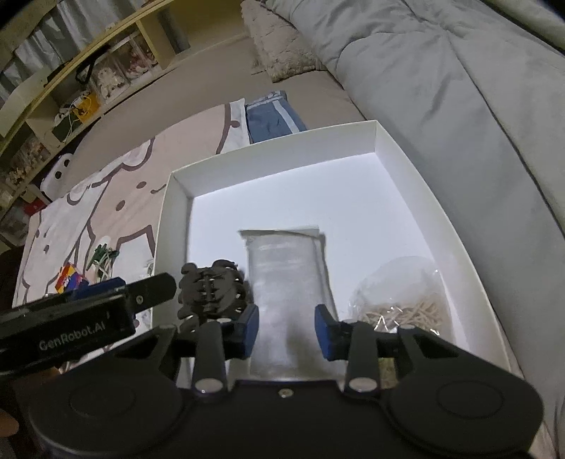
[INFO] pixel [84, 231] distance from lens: 0.41 meters
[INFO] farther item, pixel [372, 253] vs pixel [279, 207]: Pixel [279, 207]
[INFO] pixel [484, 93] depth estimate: 0.18 meters
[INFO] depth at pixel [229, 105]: 0.45 meters
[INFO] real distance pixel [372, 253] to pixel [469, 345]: 0.13 meters
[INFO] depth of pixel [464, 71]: 0.20 meters
